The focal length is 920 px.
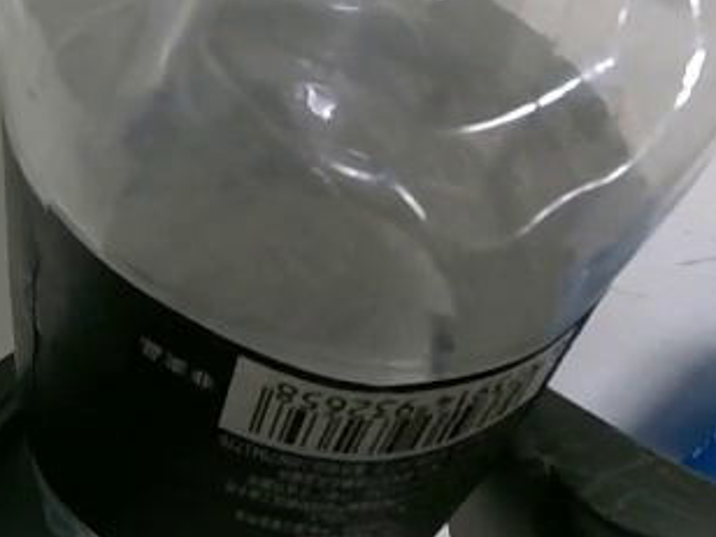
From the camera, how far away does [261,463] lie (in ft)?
0.28

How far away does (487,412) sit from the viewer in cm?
9.2

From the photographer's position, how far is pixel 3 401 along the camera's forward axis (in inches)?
4.03

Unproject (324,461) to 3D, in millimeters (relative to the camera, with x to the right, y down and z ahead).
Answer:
(-3, 18, 86)

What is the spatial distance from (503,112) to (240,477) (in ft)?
0.20

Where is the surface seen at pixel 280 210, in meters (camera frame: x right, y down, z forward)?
(-0.007, -0.005, 0.085)

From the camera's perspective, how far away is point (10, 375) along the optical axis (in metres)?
0.11

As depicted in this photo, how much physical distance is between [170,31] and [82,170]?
2.8cm

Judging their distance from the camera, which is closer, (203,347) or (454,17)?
(203,347)

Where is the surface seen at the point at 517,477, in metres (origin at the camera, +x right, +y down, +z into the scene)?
(0.015, 0.020, 0.091)

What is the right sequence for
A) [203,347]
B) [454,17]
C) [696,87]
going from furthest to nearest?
[696,87] → [454,17] → [203,347]

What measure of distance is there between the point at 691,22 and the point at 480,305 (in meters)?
0.07

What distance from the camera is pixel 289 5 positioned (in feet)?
0.36

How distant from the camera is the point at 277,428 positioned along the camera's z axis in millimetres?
83

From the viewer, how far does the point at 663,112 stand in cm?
13.8

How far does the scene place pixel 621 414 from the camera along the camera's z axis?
0.593 feet

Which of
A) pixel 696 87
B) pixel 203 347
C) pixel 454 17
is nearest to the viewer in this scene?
pixel 203 347

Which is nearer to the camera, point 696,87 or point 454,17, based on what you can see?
point 454,17

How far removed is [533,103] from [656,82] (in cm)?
2.4

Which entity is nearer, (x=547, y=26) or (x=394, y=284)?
(x=394, y=284)

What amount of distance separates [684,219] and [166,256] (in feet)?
0.34

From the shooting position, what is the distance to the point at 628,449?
9.2cm

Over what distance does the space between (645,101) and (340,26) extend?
5.1cm
